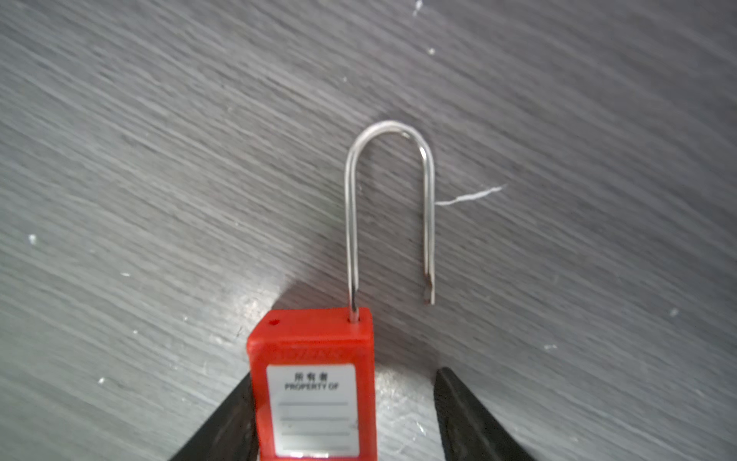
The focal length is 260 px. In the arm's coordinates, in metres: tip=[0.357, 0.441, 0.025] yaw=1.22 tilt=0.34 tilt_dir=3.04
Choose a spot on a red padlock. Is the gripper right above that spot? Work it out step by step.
Red padlock: pixel (313, 399)
Where the gripper would land: (349, 380)
Error right in the image ~ -0.009 m
Error up in the image ~ 0.006 m, after correcting for the viewing angle (in raw pixels, the point is below the landing spot)
Image right, in the arm's axes = (cos(yaw), sin(yaw)) = (cos(1.22), sin(1.22)) = (0.344, 0.939)
Image up, in the arm's axes = (-sin(yaw), cos(yaw)) = (-0.939, 0.344)
Move = error right * image right + error up * image up = -0.009 * (0.344, 0.939) + 0.006 * (-0.939, 0.344) = (-0.009, -0.006) m
Target = tip + move = (0.357, 0.441) + (-0.009, -0.006) = (0.348, 0.435) m
Length of the move = sqrt((-0.009)**2 + (-0.006)**2) = 0.011 m
Lined up (within 0.02 m)? 0.011 < 0.02, so yes
